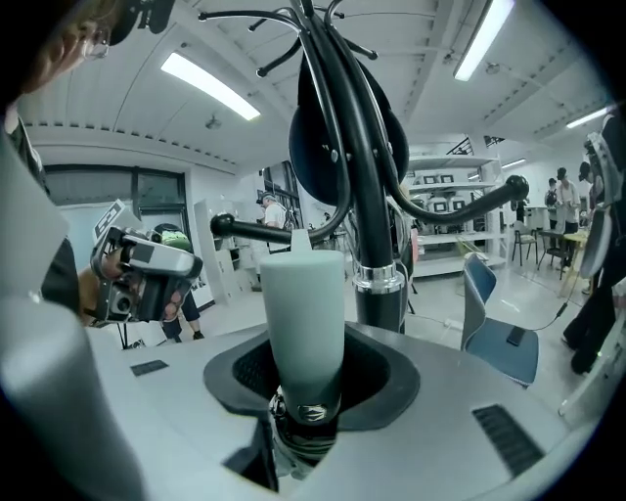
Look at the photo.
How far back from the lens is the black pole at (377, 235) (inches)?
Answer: 5.0 inches.
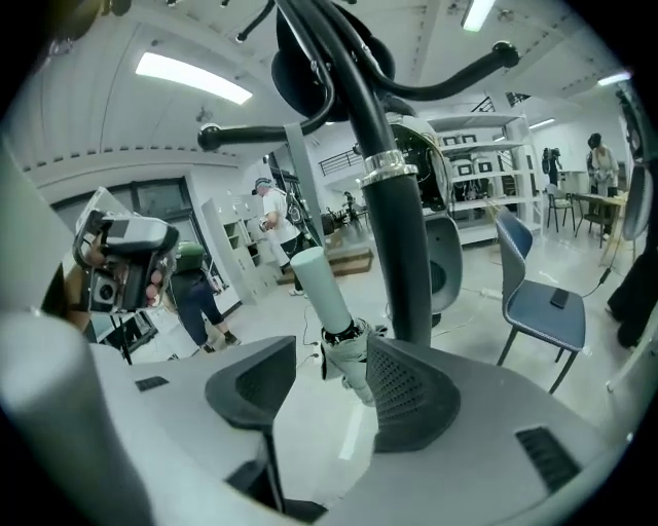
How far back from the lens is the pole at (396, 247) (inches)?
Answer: 5.2 inches.
